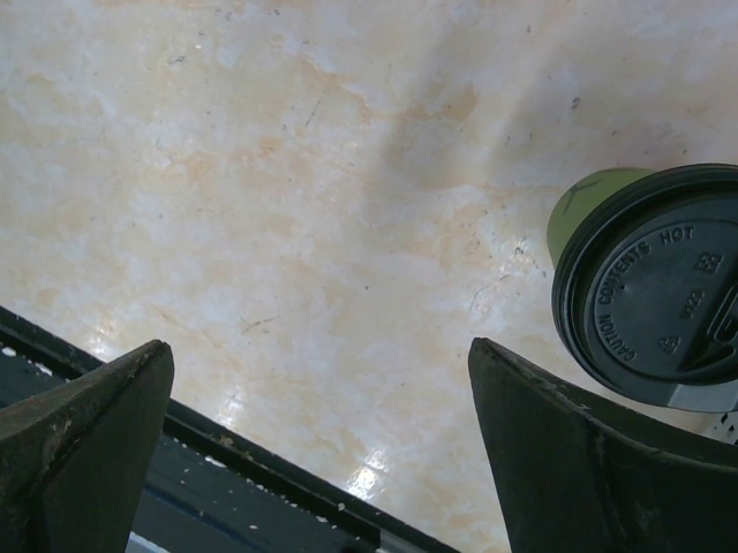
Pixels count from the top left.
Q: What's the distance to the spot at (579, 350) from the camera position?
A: about 191 millimetres
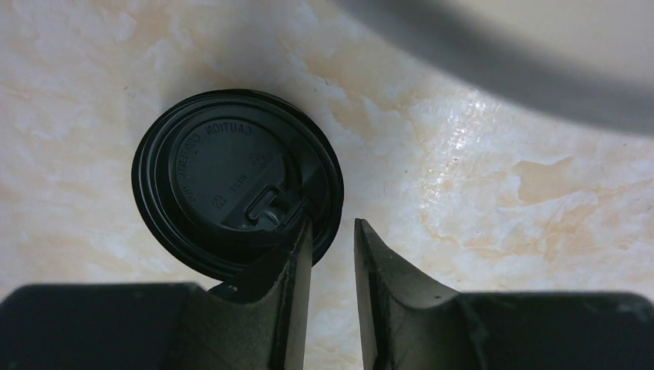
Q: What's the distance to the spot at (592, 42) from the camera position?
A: about 149 millimetres
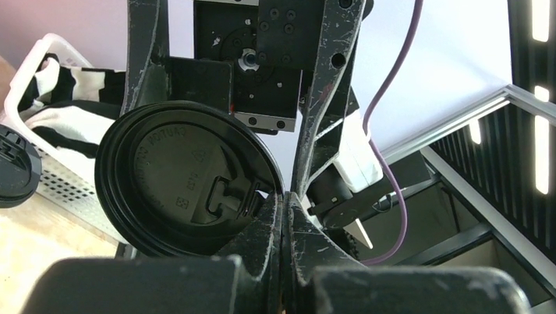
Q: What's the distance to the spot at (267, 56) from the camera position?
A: about 208 millimetres
